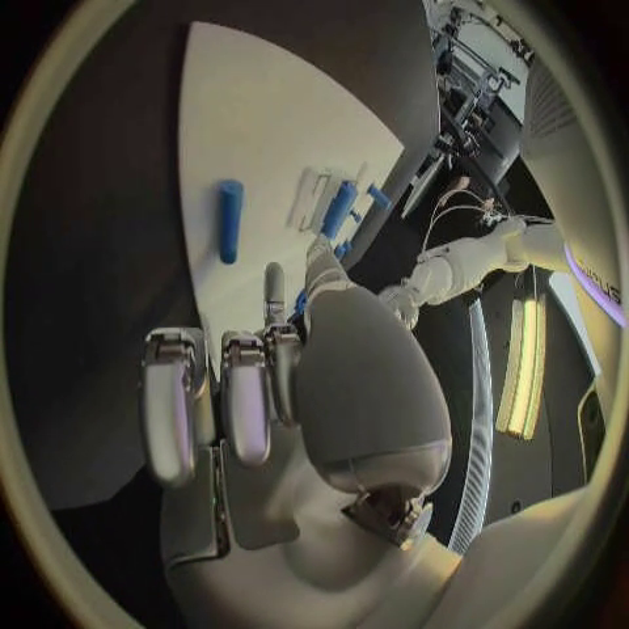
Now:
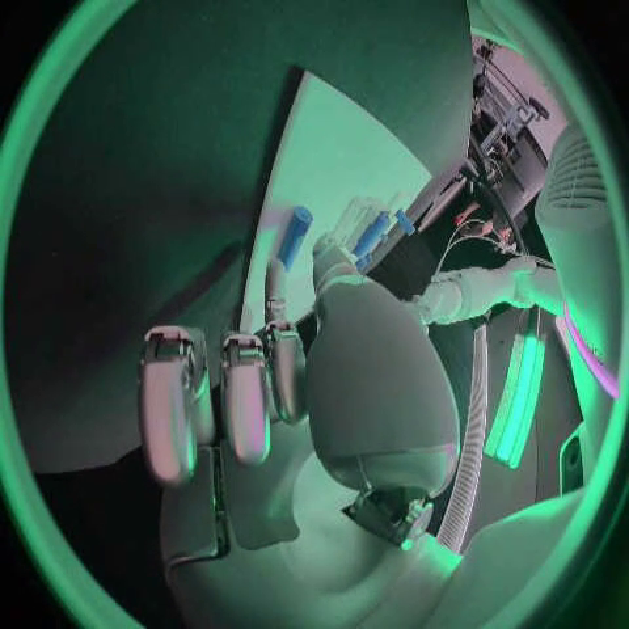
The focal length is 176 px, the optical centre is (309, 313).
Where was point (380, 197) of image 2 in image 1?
[342, 166]
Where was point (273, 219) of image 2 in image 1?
[198, 201]
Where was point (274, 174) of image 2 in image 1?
[187, 147]
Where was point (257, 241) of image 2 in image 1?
[187, 232]
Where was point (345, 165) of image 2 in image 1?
[282, 125]
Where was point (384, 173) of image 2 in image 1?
[341, 136]
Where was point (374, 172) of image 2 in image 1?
[326, 134]
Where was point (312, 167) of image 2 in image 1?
[236, 130]
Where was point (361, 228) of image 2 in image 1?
[323, 204]
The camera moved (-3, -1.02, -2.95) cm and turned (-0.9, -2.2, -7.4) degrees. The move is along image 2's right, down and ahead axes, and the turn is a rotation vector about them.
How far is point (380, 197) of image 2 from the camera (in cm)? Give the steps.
Match in image 1: (342, 166)
Lens distortion: too large to triangulate
Depth by eye ≈ 20.8 cm
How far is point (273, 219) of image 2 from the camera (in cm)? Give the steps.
Match in image 1: (198, 201)
Lens distortion: too large to triangulate
Depth by eye ≈ 12.0 cm
